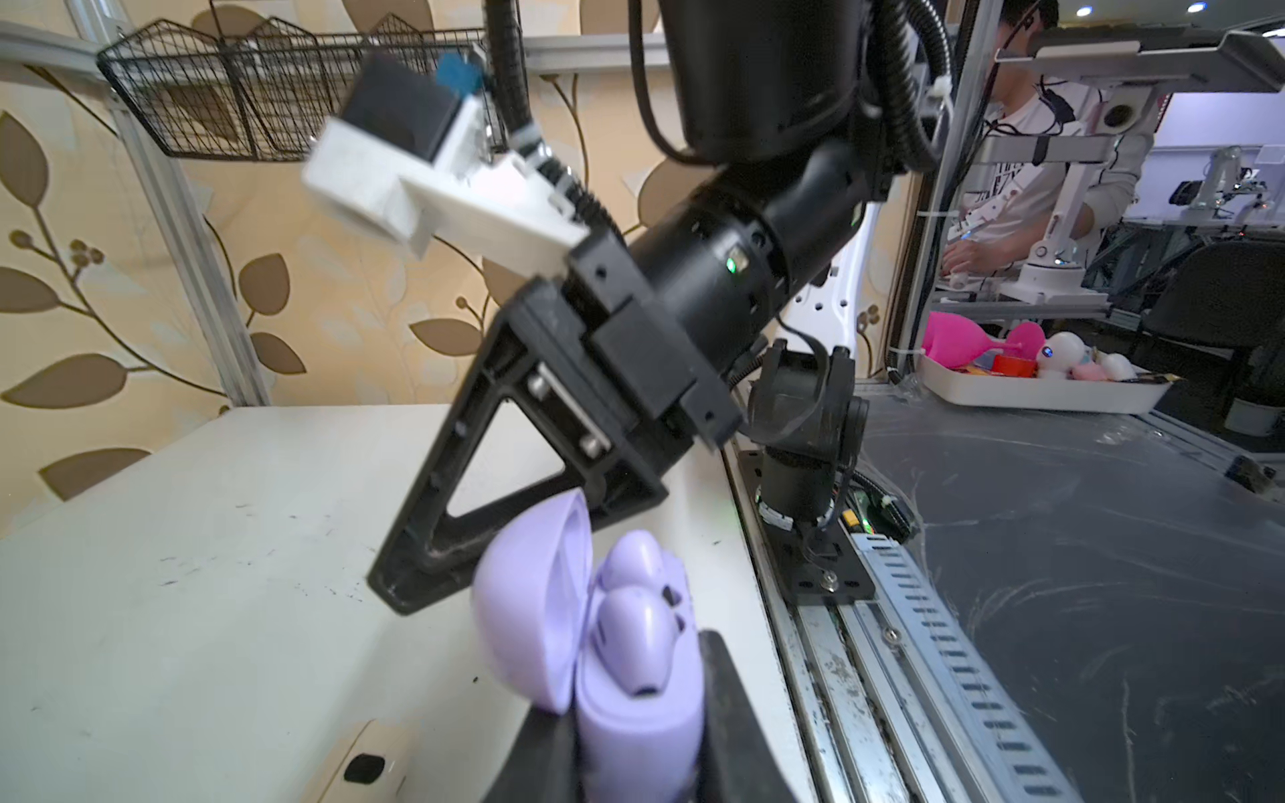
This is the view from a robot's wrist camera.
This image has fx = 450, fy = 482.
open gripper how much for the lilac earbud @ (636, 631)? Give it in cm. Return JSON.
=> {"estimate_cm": 1.5}
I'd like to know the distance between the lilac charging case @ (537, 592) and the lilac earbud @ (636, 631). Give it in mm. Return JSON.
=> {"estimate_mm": 18}
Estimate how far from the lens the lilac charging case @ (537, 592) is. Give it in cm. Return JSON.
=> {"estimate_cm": 7.4}
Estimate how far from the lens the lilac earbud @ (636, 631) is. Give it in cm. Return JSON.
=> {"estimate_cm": 7.5}
